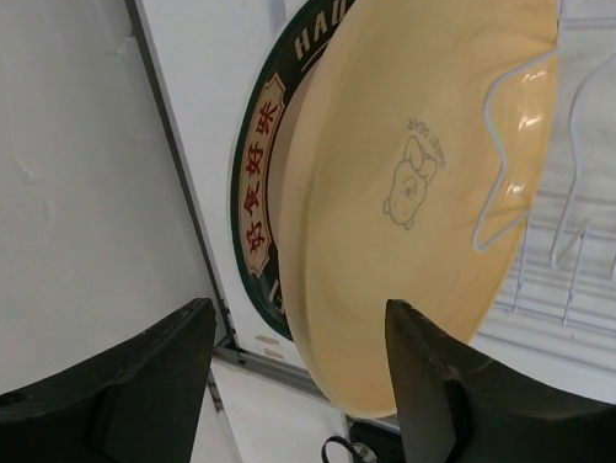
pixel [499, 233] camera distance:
25.8 centimetres.
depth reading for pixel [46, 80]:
41.5 centimetres.
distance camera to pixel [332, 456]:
53.6 centimetres.
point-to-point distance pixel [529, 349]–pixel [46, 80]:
44.5 centimetres.
